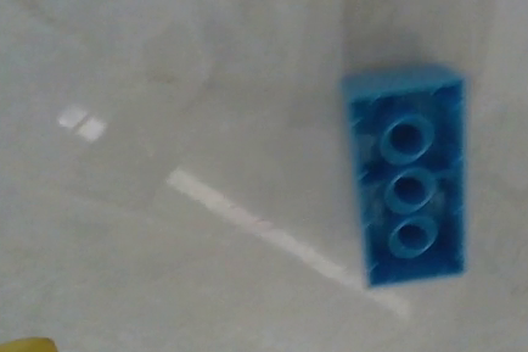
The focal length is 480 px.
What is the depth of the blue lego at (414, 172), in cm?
13.5
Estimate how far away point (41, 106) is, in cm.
14.8
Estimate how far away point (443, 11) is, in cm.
13.8
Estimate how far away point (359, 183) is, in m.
0.14
